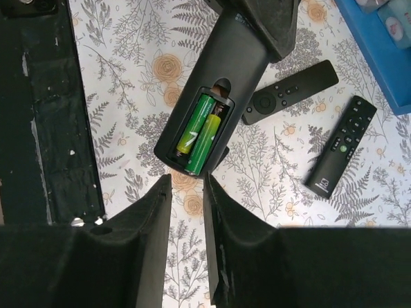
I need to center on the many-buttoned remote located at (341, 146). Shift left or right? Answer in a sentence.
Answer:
With the gripper as reference, the many-buttoned remote located at (341, 146) sits to the right.
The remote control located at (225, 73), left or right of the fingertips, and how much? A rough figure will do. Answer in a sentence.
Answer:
With respect to the gripper tips, the lateral displacement of the remote control located at (225, 73) is 25 mm to the right.
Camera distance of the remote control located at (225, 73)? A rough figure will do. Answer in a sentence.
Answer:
In this image, the depth of the remote control located at (225, 73) is roughly 183 mm.
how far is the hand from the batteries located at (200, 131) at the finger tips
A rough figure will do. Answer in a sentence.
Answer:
The gap from the gripper tips to the batteries located at (200, 131) is around 49 mm.
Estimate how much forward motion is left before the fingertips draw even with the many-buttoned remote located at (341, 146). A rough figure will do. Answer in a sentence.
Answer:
Along the tool axis, the many-buttoned remote located at (341, 146) sits beyond the tool tip by 159 mm.
